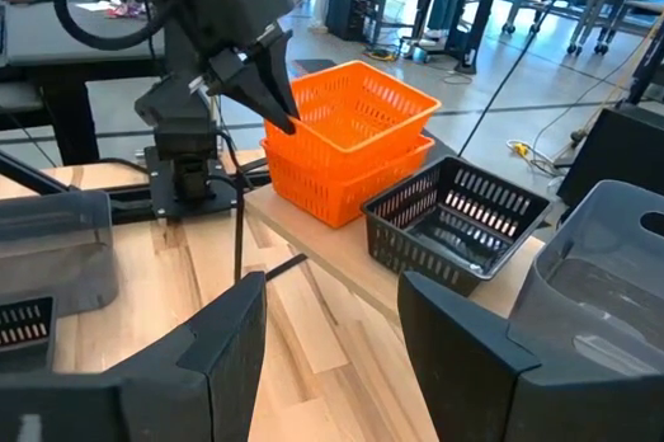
How far do I shift left or right to line up with the black basket at pixel (x=453, y=220)?
Answer: 150mm right
Which direction and how far sideways to align the fingertips with the grey basket at pixel (x=620, y=283)?
Answer: 282mm right
In the approach direction, what's the distance between the fingertips and the grey basket at pixel (x=620, y=283)?
Answer: 230mm
By how much should the gripper move forward to bring its tips level with the black basket at pixel (x=453, y=220)?
Answer: 303mm
